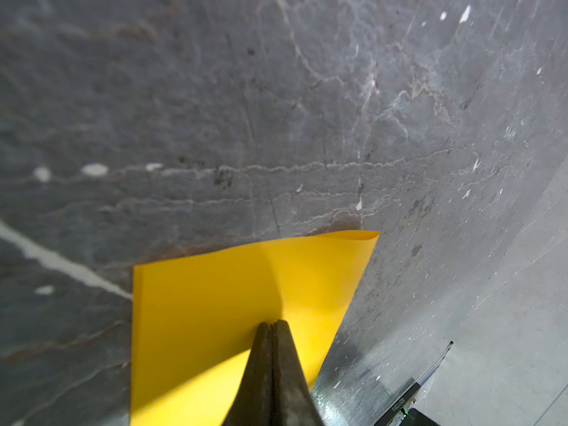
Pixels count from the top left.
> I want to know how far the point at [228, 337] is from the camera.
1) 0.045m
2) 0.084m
2
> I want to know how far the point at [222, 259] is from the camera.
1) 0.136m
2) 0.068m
2
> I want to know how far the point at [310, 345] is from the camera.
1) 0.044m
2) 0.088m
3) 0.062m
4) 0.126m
4
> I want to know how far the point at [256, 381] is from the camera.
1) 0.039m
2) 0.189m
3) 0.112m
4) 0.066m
4
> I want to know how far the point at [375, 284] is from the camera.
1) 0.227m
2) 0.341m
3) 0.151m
3
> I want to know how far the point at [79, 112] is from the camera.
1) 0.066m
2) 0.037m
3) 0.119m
2
